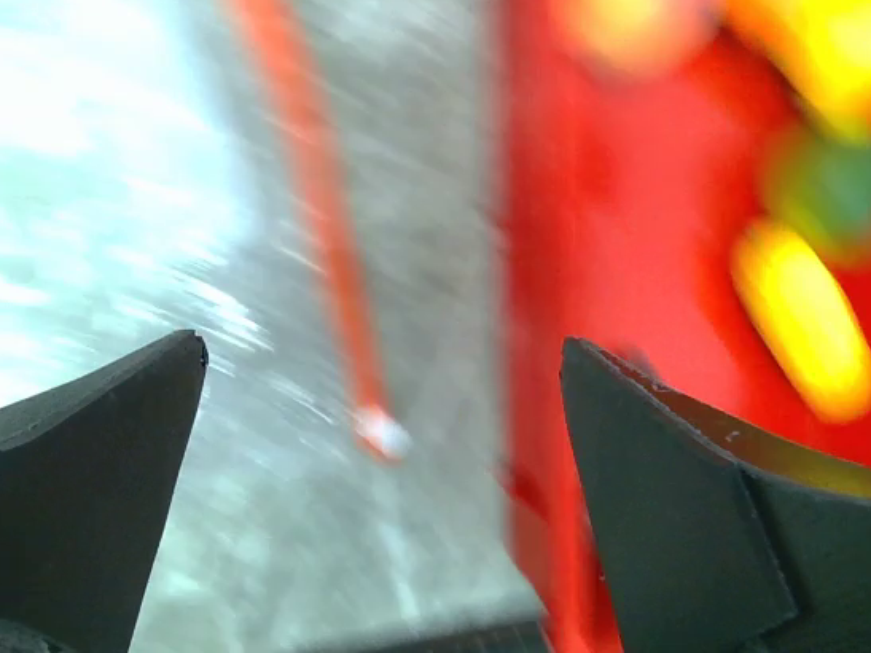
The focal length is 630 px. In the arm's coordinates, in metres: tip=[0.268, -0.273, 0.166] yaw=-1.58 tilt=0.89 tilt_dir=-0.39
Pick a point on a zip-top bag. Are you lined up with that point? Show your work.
Zip-top bag: at (42, 128)
Where the gripper would land if it went straight down: (257, 288)
Gap right in the picture ~ -0.086 m
Gap up in the picture ~ 0.066 m
Picture right, in the arm's axes = (cos(yaw), sin(yaw)) = (cos(-1.58), sin(-1.58)) = (-0.009, -1.000)
Picture up, in the arm's axes = (-sin(yaw), cos(yaw)) = (1.000, -0.009)
Move = gap right * picture right + gap up * picture up = -0.086 * (-0.009, -1.000) + 0.066 * (1.000, -0.009) = (0.067, 0.085) m
Goal = tip + move = (0.268, -0.273) + (0.067, 0.085) = (0.335, -0.188) m
Distance to move = sqrt(0.067**2 + 0.085**2) = 0.108 m
Lined up (within 0.02 m)? 0.108 >= 0.02, so no
